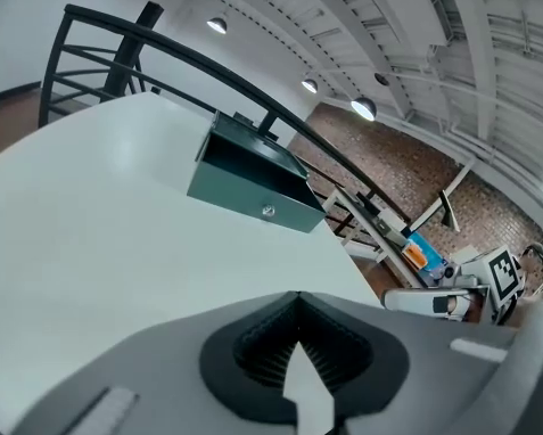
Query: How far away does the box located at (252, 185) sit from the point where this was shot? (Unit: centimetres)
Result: It's about 23.0 centimeters away.
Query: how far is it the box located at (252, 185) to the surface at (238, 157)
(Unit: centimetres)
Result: Straight line: 16.6 centimeters.
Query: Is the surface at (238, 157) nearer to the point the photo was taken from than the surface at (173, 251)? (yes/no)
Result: No.
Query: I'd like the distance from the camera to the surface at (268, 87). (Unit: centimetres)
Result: I'd estimate 413.7 centimeters.
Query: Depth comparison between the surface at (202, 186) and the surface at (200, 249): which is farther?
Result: I think the surface at (202, 186).
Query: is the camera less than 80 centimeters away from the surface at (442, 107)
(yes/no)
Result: No.
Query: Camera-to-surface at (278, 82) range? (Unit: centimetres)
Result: It's 412.1 centimeters away.
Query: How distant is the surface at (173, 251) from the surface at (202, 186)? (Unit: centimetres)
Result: Somewhere around 9.2 centimeters.
